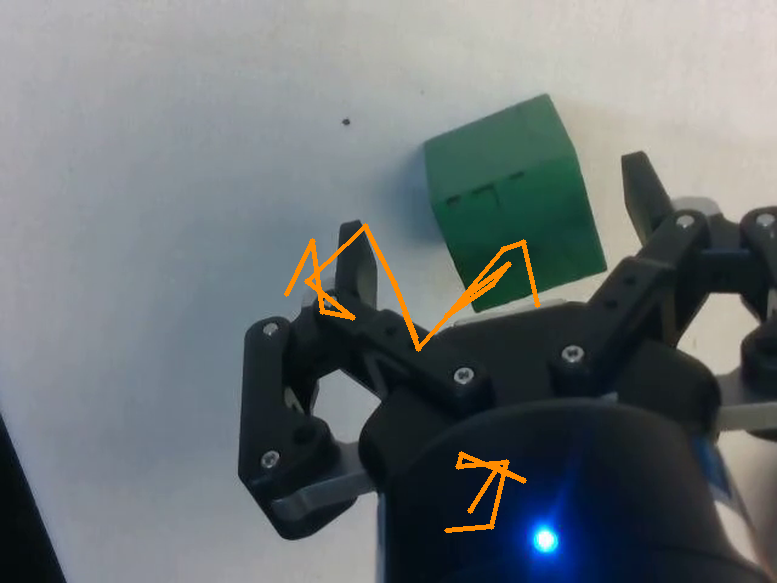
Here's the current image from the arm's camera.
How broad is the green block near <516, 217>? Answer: Approx. 4.6cm
